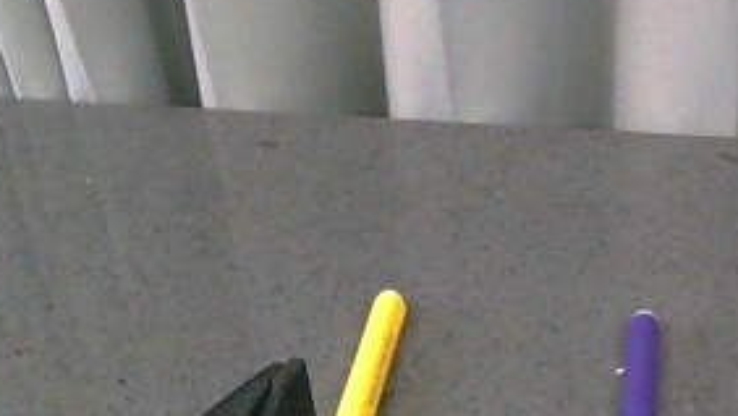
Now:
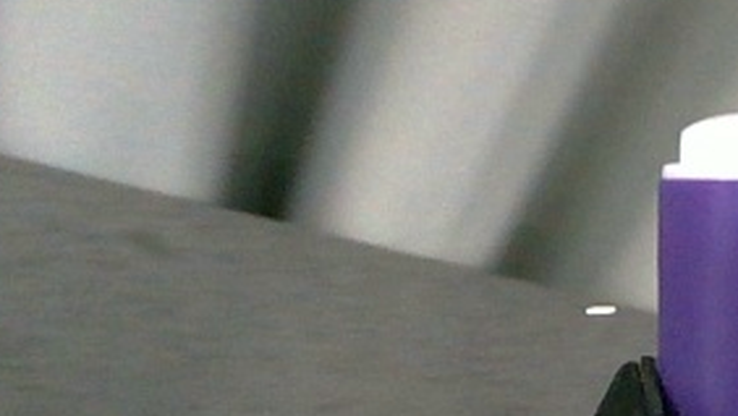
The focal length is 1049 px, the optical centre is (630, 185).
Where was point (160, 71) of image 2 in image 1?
[720, 57]
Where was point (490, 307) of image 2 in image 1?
out of view
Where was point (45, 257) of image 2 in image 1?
[684, 169]
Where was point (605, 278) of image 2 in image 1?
out of view
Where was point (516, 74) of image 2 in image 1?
out of view
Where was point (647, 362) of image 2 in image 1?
on the gripper
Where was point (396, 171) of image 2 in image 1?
out of view
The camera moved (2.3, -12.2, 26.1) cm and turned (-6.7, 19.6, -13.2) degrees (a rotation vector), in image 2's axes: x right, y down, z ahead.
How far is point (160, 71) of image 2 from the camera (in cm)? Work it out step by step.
Same point in image 1: (720, 57)
Lens distortion: small
With the camera's turn undone = (720, 57) rotated by (6.7, -19.6, 13.2) degrees = (399, -92)
Shift in x = 399 - 160 = 239 px
Pixels from centre = 399 - 630 = -231 px
Depth = (focal length · move right - pixels from centre · move ahead) / shift = (1049 · 2.3 - (-231) · 26.1) / 239 = (2412.7 - (-6029.1)) / 239 = 8441.8 / 239 = 35.3 cm
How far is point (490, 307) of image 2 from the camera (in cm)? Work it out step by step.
Same point in image 1: out of view, so can't triangulate
Depth ≈ 41.2 cm
